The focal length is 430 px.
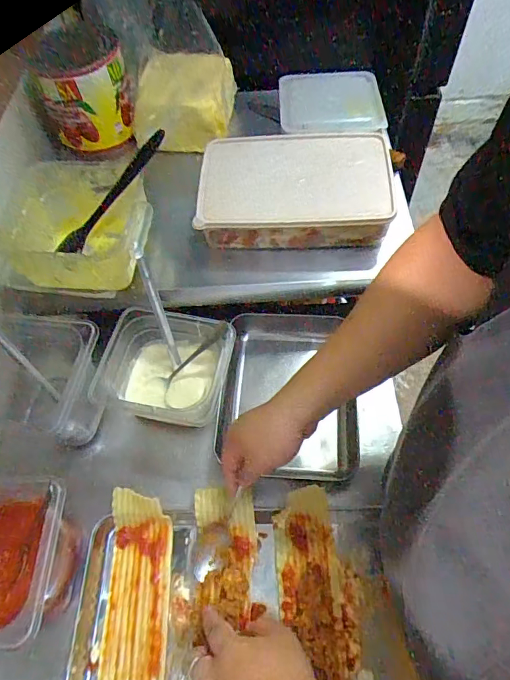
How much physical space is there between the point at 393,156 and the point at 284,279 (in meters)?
0.280

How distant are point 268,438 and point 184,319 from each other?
0.249m

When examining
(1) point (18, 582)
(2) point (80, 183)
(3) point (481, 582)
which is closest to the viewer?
(3) point (481, 582)

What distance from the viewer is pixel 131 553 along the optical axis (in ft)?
1.830

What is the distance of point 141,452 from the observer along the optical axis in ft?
2.069

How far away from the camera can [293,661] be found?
39.6cm

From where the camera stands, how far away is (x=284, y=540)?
1.819ft

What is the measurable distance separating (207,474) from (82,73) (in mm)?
613

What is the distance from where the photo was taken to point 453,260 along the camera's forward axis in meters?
0.407

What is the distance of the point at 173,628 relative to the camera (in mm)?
518

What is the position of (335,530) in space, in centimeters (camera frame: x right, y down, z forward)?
(10.4, 24.5, 55.9)

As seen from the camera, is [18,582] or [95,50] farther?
[95,50]

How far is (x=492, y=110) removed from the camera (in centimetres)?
203.5

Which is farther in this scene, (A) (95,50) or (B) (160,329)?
(A) (95,50)

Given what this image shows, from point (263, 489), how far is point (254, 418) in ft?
0.488

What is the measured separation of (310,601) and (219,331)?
37.2cm

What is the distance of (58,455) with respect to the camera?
0.599m

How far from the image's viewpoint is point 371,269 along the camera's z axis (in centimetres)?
64.2

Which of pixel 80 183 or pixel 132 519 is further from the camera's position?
pixel 80 183

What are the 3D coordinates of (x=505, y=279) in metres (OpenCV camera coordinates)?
(0.212, -0.051, 0.367)

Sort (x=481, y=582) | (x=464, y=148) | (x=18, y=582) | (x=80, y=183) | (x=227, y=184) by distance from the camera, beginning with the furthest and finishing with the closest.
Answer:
1. (x=464, y=148)
2. (x=227, y=184)
3. (x=80, y=183)
4. (x=18, y=582)
5. (x=481, y=582)

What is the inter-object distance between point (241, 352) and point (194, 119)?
1.276 feet

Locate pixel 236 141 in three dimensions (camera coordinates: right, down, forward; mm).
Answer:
(-29, -305, 669)
